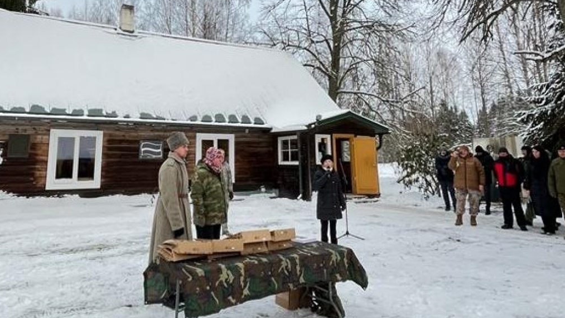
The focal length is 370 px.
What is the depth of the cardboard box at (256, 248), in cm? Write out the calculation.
Endpoints: (241, 252), (268, 250)
Actual size ~ 26.0 cm
Apparent size = sqrt((268 - 241)**2 + (252 - 250)**2) = 27 px
Depth = focal length * actual size / apparent size = 370 * 26.0 / 27 = 356.3 cm
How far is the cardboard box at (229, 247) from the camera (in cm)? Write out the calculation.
Endpoints: (211, 247), (243, 244)
Actual size ~ 29.3 cm
Apparent size = sqrt((243 - 211)**2 + (247 - 244)**2) = 32 px
Depth = focal length * actual size / apparent size = 370 * 29.3 / 32 = 338.8 cm
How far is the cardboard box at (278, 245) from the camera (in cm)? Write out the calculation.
Endpoints: (267, 245), (292, 244)
Actual size ~ 25.0 cm
Apparent size = sqrt((292 - 267)**2 + (245 - 244)**2) = 25 px
Depth = focal length * actual size / apparent size = 370 * 25.0 / 25 = 370.0 cm
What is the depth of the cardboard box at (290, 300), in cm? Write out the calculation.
Endpoints: (275, 303), (309, 296)
Actual size ~ 38.5 cm
Apparent size = sqrt((309 - 275)**2 + (303 - 296)**2) = 35 px
Depth = focal length * actual size / apparent size = 370 * 38.5 / 35 = 407.0 cm
